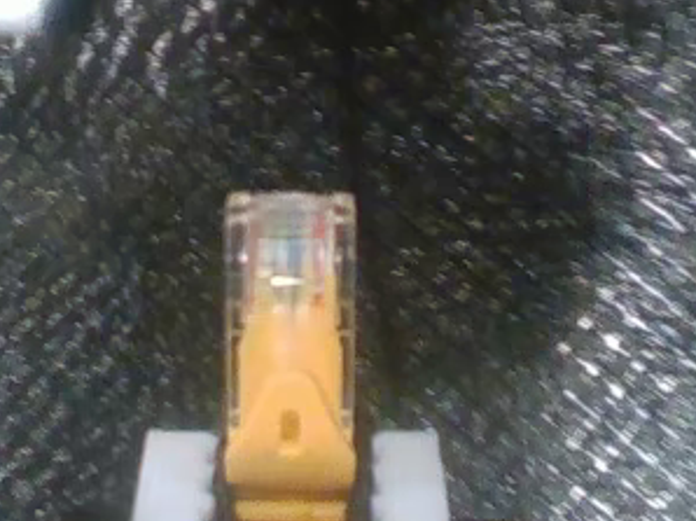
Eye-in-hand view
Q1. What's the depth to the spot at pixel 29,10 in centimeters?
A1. In camera coordinates, the spot at pixel 29,10 has a depth of 40.9 cm.

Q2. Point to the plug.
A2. 288,258

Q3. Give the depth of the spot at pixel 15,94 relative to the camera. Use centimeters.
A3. The spot at pixel 15,94 lies at roughly 41.1 cm from the camera.

